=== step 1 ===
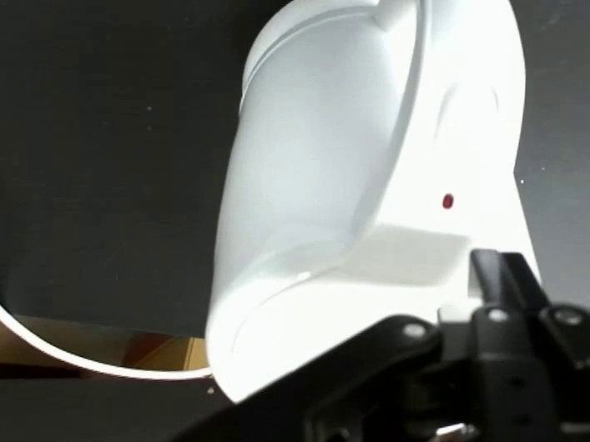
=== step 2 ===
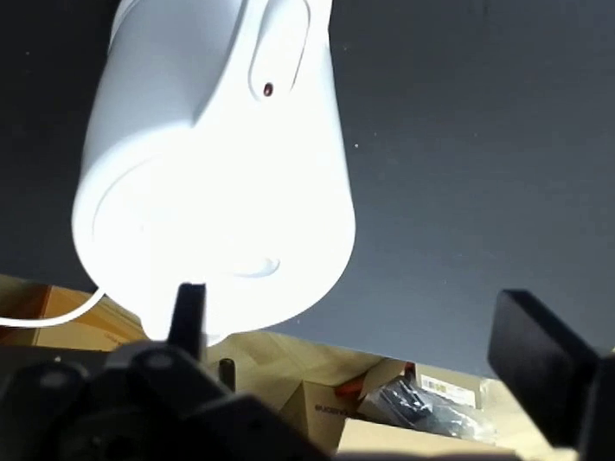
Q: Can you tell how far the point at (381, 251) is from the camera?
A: 53.8 centimeters
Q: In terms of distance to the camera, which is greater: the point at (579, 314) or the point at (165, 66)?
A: The point at (579, 314)
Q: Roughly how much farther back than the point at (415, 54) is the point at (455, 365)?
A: 23.7 centimeters
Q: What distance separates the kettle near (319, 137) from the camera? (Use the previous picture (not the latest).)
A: 21.4 centimeters
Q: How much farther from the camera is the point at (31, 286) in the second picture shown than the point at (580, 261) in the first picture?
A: 113.7 centimeters
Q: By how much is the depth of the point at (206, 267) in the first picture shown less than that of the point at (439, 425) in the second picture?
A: 137.7 centimeters
